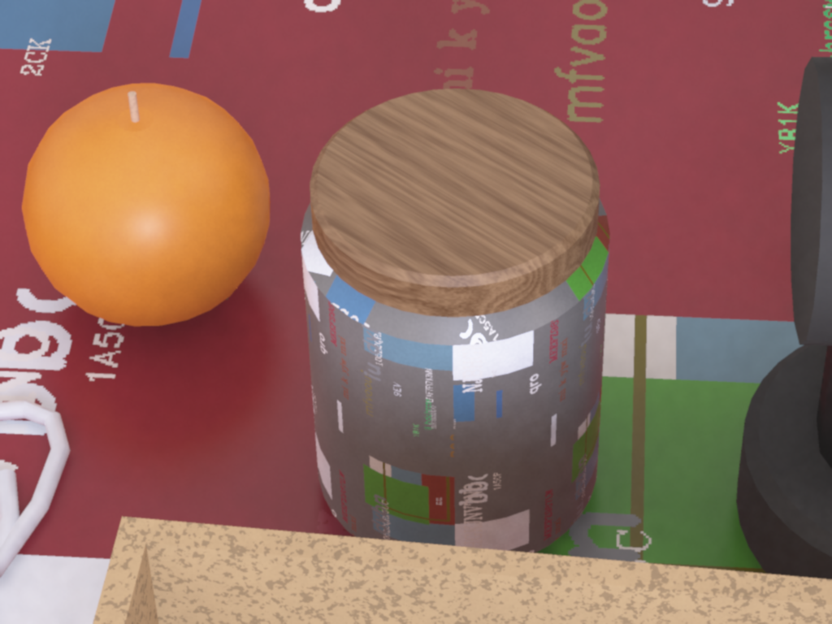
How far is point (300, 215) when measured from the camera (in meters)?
0.80

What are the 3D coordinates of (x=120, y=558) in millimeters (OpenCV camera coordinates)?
(-68, 56, 550)

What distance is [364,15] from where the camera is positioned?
0.88 metres

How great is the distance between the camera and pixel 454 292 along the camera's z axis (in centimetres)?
61.3

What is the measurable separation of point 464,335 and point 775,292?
18.3 cm

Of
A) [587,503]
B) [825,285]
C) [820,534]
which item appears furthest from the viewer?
[587,503]

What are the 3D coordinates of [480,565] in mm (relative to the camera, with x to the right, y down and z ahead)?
(15, 58, 547)

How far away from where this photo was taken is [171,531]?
0.56m

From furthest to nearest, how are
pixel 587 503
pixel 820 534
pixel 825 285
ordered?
pixel 587 503
pixel 820 534
pixel 825 285

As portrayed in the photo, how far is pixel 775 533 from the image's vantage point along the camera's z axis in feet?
2.21

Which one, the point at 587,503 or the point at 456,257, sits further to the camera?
the point at 587,503

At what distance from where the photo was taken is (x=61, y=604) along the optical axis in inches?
27.23

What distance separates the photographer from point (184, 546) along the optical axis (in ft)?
1.81

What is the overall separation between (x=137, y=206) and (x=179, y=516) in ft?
0.30

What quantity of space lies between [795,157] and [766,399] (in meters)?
0.08

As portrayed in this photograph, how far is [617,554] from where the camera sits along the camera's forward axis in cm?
70.0

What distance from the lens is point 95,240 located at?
2.366 ft

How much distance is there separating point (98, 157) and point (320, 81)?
146 mm

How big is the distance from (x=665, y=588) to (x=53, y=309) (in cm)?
29.7

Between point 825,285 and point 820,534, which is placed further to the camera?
point 820,534

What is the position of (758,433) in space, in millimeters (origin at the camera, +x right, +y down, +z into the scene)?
(97, 35, 686)

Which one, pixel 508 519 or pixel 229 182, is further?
pixel 229 182
